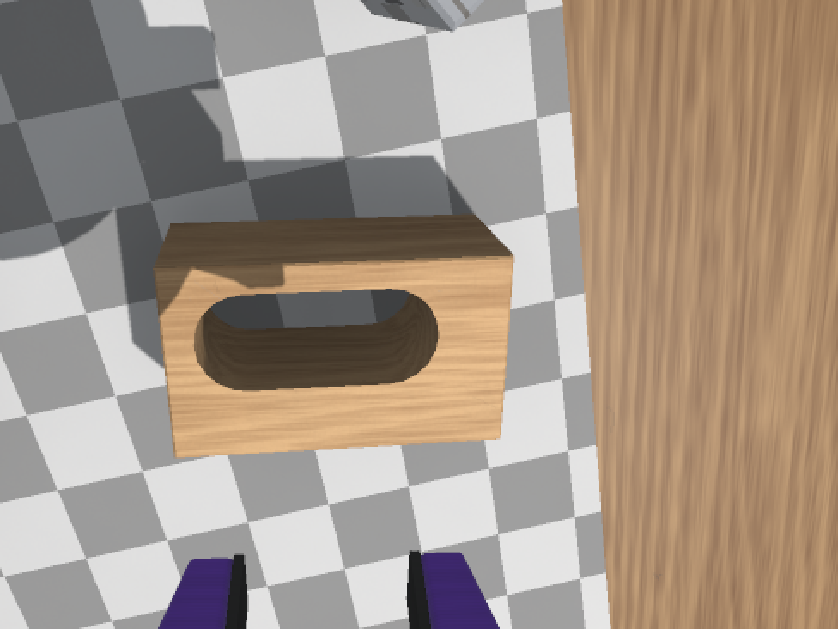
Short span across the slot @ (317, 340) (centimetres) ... 2.2
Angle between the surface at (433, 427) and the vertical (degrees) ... 90
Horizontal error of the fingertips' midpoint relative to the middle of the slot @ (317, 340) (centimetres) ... 1.0
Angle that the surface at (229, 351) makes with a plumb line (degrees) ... 0
